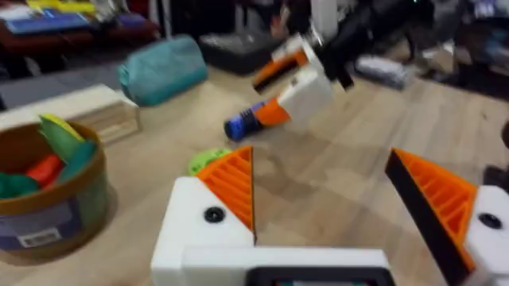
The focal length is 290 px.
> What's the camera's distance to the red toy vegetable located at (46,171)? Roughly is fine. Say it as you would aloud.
thirty-four centimetres
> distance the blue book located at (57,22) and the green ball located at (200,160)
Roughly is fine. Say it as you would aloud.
one hundred twenty-six centimetres
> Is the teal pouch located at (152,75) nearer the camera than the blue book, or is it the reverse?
the teal pouch
